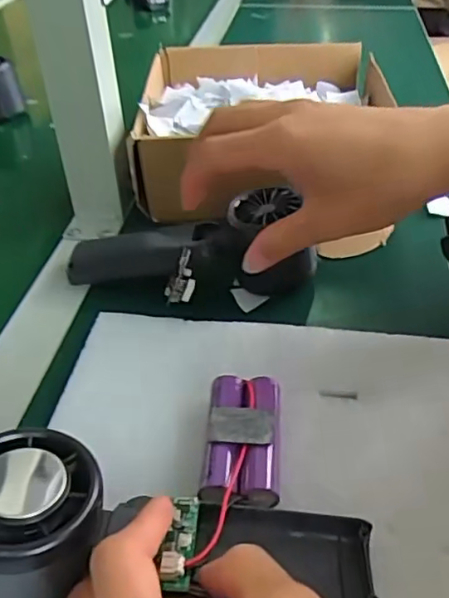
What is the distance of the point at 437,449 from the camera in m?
0.281

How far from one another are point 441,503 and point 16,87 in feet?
1.943

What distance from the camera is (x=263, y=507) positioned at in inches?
9.56

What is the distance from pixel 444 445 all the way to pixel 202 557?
139mm

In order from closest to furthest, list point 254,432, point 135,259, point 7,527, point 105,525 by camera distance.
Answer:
point 7,527, point 105,525, point 254,432, point 135,259

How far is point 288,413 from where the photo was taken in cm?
29.6

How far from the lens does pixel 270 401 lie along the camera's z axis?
289mm

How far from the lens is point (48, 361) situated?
33.5 centimetres

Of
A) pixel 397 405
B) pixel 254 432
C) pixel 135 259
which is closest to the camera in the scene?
pixel 254 432

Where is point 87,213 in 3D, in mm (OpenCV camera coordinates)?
(-108, -68, 457)

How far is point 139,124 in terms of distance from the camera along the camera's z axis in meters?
0.451

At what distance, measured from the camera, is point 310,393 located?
1.008 ft

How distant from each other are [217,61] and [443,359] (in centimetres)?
37.6

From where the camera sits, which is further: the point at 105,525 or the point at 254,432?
the point at 254,432

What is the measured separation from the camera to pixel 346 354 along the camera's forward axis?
32.6 centimetres

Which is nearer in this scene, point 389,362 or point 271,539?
point 271,539

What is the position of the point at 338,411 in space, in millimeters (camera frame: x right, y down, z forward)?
(60, 60, 301)

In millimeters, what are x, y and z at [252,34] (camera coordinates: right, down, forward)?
(48, -446, 978)

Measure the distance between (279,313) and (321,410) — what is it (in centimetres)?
10.3

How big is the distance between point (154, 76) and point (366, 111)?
13.92 inches

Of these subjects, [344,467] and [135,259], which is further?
[135,259]

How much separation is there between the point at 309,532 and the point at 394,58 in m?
1.057

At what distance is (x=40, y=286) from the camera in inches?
15.27
